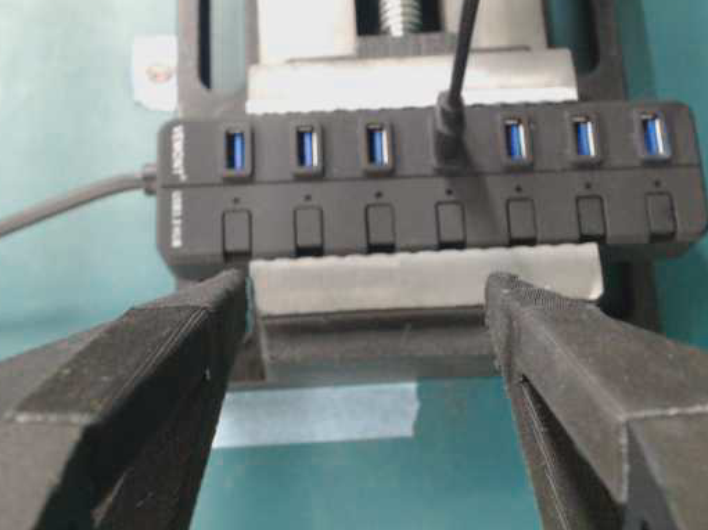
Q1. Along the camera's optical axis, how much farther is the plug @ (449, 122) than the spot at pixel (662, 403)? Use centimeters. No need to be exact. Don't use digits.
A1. Seventeen centimetres

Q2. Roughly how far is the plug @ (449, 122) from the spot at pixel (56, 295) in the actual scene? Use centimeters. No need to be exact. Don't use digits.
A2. Fifteen centimetres

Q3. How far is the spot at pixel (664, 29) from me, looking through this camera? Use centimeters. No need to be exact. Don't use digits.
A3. Thirty-four centimetres

